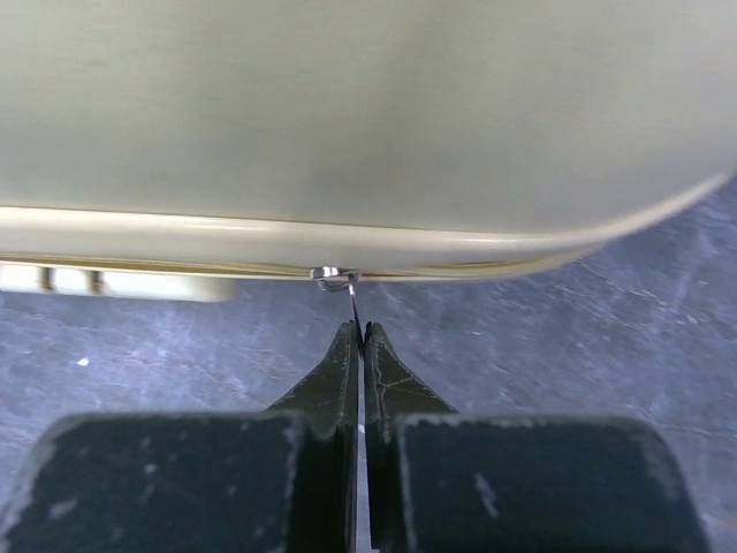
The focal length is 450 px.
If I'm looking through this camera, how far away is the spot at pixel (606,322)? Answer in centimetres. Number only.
24.6

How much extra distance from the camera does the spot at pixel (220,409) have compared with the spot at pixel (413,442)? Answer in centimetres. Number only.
19.8

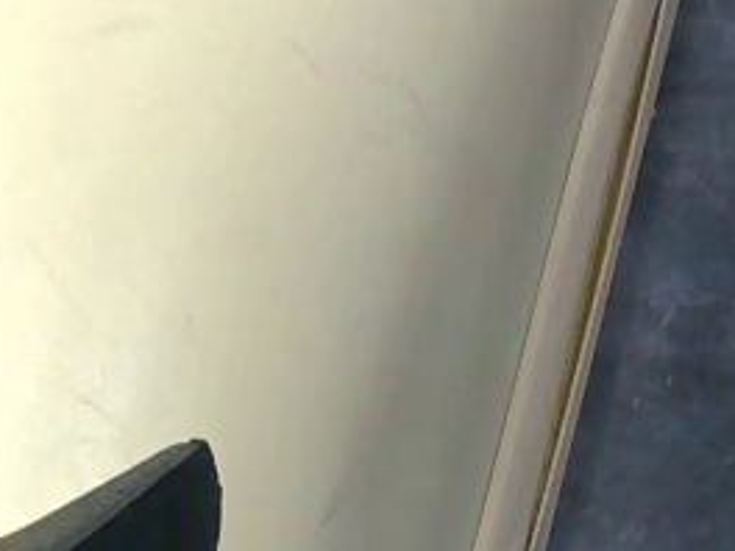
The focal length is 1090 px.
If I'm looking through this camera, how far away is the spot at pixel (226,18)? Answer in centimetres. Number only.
24.5

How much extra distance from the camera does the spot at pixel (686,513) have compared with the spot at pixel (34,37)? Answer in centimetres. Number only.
13.6

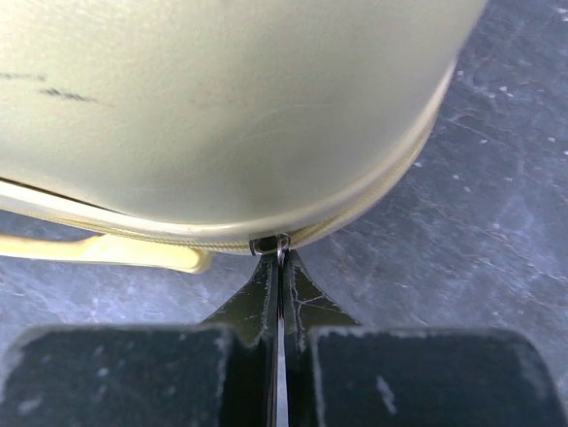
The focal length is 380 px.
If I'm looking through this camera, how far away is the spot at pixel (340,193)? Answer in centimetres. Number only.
10.3

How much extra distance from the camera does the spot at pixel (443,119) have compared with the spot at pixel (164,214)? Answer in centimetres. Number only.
16.8

